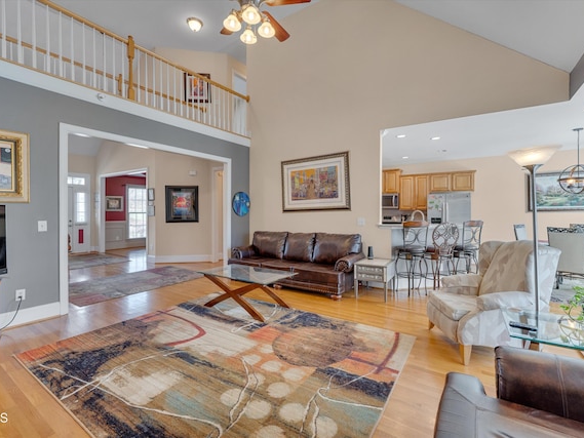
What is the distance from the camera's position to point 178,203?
7221 millimetres

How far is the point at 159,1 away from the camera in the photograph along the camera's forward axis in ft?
17.7

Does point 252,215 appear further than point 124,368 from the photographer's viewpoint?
Yes

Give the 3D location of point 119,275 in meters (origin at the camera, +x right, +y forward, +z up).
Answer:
(-3.47, 5.62, -1.14)

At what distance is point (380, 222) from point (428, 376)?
2766mm

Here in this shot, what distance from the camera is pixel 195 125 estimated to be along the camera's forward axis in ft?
16.8

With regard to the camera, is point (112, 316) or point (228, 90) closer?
point (112, 316)

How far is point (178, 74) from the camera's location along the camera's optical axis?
685 centimetres

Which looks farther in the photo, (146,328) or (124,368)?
(146,328)

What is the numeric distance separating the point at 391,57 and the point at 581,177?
419cm

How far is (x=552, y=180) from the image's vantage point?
5.88 metres

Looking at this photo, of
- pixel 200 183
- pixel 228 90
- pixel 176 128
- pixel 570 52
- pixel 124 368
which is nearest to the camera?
pixel 124 368

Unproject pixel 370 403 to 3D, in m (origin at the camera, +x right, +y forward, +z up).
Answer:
(0.52, 1.78, -1.23)

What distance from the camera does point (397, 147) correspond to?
5.66 m

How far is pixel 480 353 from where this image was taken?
2.44 m

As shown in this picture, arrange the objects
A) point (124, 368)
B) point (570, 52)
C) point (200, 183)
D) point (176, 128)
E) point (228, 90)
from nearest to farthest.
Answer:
point (124, 368) < point (570, 52) < point (176, 128) < point (228, 90) < point (200, 183)

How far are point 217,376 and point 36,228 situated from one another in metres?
2.98

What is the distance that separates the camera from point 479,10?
9.85 feet

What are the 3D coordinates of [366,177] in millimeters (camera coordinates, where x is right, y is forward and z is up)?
(1298, 4598, 705)

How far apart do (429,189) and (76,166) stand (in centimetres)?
1035

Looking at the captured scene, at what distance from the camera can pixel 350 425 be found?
1.61 metres

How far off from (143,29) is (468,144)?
7.41 meters

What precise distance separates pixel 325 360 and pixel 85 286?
178 inches
